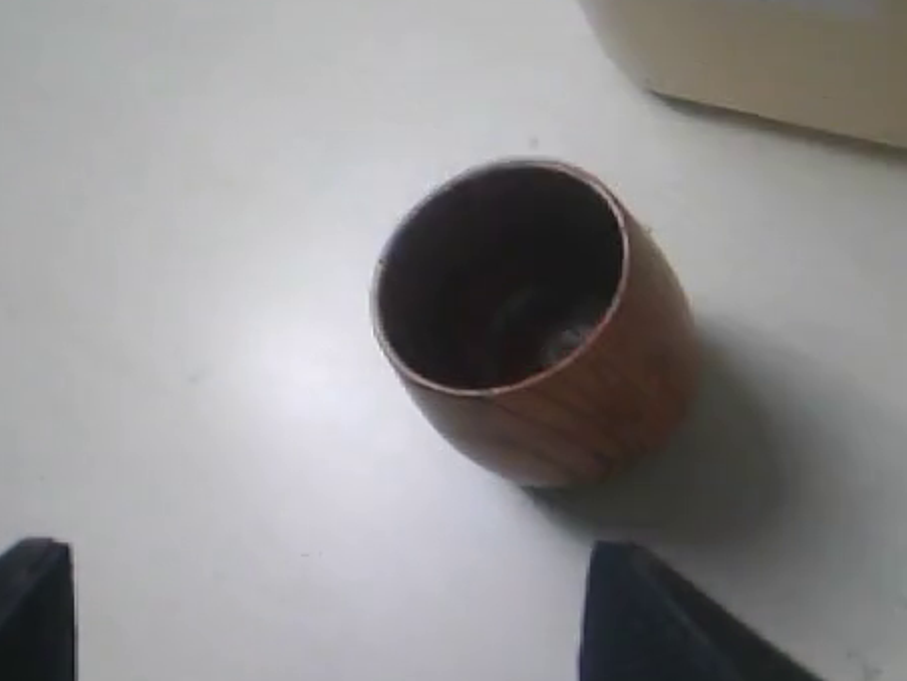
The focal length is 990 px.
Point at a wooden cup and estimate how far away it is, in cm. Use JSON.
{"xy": [534, 322], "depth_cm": 29.6}
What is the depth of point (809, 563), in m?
0.25
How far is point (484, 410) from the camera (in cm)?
22.9
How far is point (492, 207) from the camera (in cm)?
26.4
